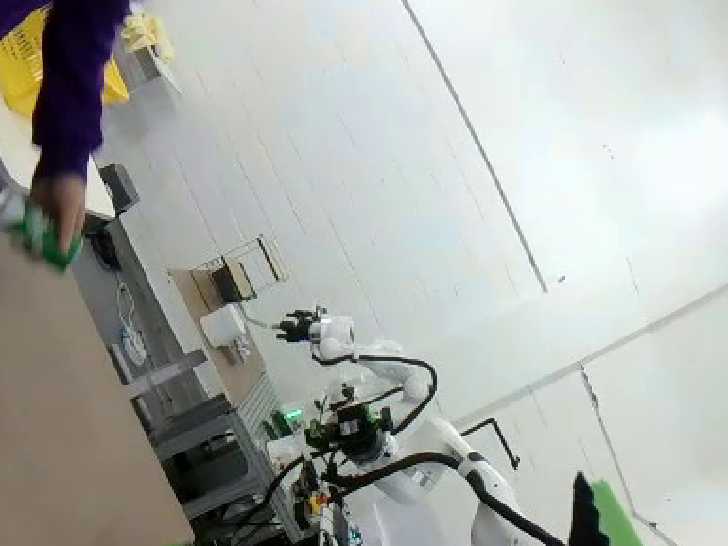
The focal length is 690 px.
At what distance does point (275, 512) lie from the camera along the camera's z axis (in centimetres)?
274.1

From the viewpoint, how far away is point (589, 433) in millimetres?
4493

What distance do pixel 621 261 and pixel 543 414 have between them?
1178 millimetres

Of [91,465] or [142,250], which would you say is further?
[142,250]

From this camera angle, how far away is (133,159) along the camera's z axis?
455.6 centimetres

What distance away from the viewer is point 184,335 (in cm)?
460.9

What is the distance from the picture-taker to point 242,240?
4543 mm

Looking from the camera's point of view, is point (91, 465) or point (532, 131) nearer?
point (91, 465)

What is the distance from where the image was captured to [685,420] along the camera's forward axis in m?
4.479

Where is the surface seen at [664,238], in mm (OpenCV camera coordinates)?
(2096, -275, 4493)

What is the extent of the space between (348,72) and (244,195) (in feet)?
3.572

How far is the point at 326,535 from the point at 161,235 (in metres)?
2.541

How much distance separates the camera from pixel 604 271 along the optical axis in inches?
176.90

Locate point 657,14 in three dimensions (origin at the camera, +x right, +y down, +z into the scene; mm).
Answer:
(2109, -1914, 4439)

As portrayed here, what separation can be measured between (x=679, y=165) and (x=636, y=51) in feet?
2.806

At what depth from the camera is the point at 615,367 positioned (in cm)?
449.2

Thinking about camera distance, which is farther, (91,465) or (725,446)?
(725,446)

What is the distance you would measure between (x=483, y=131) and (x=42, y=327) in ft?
12.884

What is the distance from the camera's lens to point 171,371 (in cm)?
269.7

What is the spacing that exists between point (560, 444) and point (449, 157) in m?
2.095

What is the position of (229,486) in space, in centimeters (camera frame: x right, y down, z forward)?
(-56.9, 89.9, 276.6)
